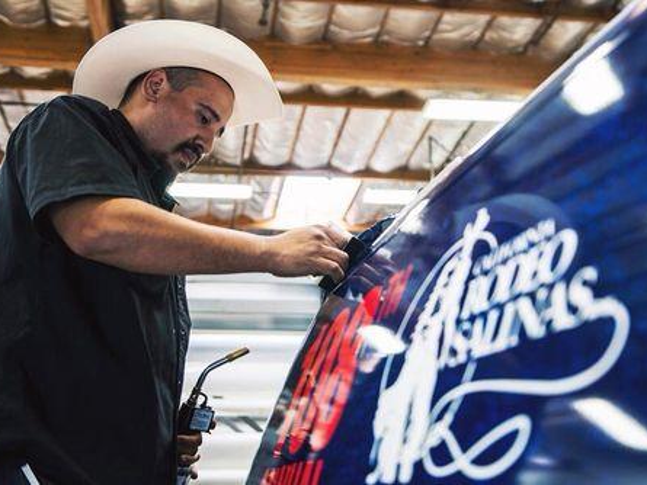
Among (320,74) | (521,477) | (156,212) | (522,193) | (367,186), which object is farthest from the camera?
(367,186)

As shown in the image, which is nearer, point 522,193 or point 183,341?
point 522,193

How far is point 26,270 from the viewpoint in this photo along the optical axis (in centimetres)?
127

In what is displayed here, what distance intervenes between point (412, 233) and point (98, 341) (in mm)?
628

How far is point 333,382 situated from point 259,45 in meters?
5.62

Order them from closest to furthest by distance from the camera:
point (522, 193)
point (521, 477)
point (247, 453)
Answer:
point (521, 477) → point (522, 193) → point (247, 453)

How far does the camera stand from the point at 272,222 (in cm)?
1041

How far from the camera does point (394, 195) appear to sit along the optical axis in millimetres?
9469

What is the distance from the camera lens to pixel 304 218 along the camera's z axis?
410 inches

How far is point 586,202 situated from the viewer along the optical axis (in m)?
0.54

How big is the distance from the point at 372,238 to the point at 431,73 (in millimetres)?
5489

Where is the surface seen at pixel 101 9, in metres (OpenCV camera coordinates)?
(-1.62, -1.71, 5.52)

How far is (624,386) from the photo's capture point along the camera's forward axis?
440mm

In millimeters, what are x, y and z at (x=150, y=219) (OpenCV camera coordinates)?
(-269, -35, 1173)

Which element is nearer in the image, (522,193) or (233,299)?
(522,193)

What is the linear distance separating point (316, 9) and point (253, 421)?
10.6ft

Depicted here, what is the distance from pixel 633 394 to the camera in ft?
1.42

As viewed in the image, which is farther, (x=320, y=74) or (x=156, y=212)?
(x=320, y=74)

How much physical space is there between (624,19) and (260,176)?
8566 millimetres

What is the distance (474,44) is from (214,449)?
4.20 metres

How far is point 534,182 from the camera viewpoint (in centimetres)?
63

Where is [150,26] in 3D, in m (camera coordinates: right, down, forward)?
(-0.43, -0.54, 1.87)

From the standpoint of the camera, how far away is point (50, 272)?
128cm
